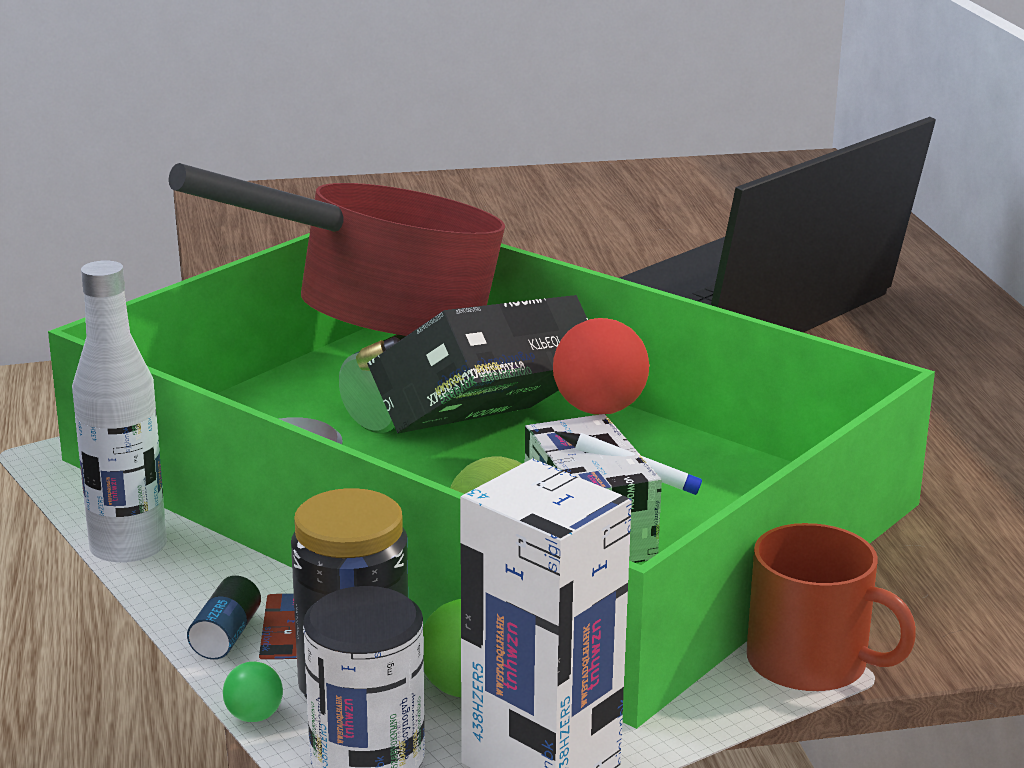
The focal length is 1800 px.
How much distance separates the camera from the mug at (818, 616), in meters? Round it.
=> 1.2 metres
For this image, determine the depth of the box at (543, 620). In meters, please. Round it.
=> 1.1 metres
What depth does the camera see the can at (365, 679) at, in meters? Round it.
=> 1.1 metres
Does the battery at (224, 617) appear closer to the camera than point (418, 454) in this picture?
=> yes
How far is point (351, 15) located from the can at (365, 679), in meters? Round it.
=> 2.8 metres
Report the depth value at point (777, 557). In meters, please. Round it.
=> 1.3 metres
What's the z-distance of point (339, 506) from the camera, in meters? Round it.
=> 1.2 metres
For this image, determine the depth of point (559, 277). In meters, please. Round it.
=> 1.6 metres
